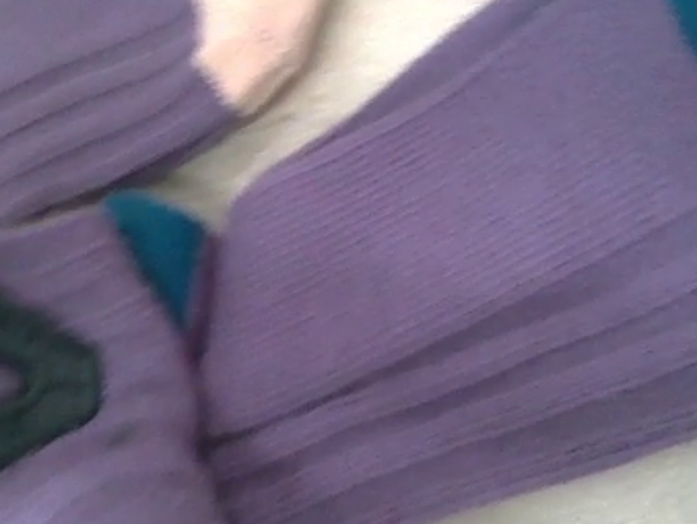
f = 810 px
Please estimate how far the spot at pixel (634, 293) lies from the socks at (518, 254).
0.8 inches

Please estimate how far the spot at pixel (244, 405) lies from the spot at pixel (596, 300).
2.6 inches

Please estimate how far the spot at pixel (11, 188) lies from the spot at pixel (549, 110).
4.9 inches

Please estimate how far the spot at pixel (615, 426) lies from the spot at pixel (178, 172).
4.3 inches

